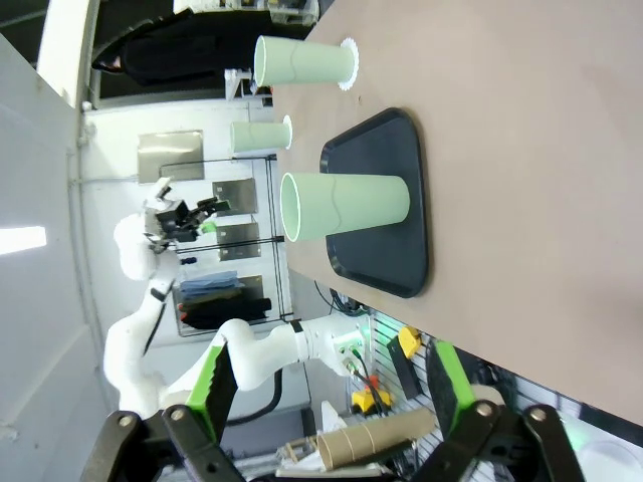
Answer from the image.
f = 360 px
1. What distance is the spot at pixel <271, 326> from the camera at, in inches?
169.2 in.
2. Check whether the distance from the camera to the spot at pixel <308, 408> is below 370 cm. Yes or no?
No.
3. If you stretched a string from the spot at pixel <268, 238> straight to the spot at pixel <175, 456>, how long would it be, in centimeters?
426.3 cm.
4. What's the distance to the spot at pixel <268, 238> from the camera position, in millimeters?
4308 mm.
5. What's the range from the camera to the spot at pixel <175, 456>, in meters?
0.094 m.
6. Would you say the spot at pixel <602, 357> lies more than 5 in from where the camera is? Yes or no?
Yes.
